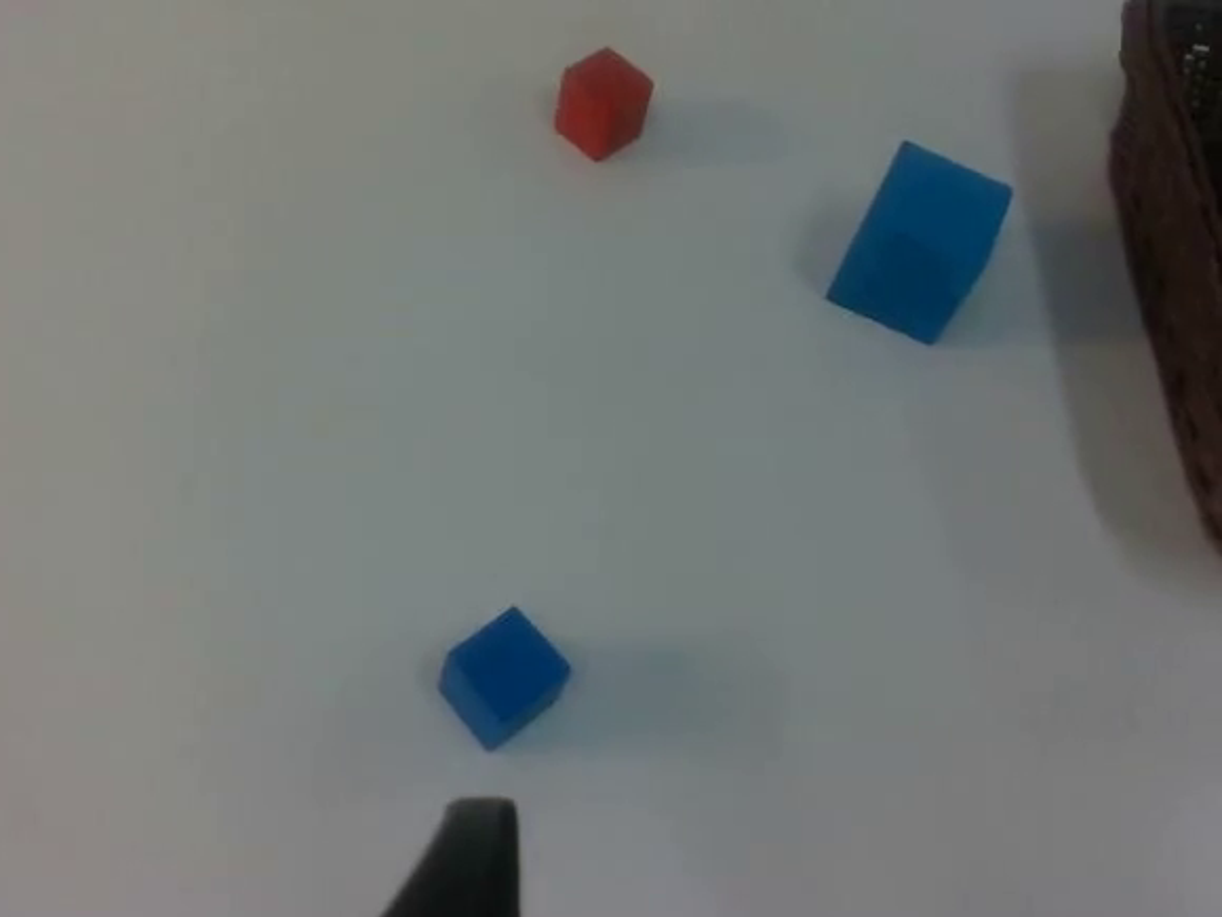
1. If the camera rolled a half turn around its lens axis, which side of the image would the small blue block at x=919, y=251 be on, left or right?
Left
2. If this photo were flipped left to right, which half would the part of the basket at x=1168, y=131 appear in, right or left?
Left
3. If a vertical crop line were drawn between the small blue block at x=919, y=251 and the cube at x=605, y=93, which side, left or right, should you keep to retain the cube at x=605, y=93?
Left
